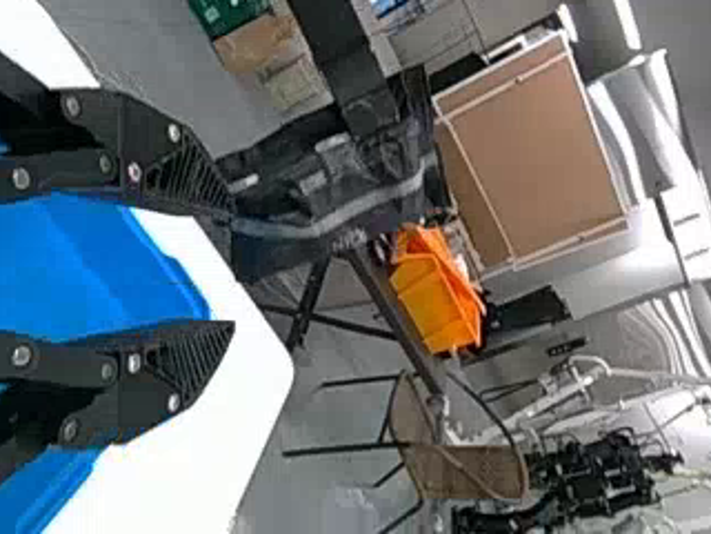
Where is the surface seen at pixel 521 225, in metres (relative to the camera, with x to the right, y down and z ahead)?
(1.253, -0.309, 3.561)

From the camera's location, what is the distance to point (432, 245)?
52.27 inches

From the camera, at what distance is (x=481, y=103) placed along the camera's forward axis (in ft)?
10.572

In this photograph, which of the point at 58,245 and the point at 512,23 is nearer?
the point at 58,245

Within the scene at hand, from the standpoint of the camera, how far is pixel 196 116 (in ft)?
7.947

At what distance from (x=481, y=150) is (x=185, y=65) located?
1.953 meters

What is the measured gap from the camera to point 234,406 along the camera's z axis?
0.606 m

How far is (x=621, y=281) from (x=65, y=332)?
5278mm

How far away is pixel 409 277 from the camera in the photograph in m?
1.355

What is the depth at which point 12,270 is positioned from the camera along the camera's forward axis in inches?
17.43

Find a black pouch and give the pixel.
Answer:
[298, 201]

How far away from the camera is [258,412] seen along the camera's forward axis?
0.640 m

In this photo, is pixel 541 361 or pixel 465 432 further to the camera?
pixel 541 361

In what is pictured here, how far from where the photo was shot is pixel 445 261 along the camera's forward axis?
4.384ft

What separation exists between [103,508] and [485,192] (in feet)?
11.024

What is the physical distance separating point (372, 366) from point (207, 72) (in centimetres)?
189.8

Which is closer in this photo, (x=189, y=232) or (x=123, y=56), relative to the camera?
(x=189, y=232)

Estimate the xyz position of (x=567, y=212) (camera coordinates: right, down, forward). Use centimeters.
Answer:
(157.8, -40.3, 347.4)
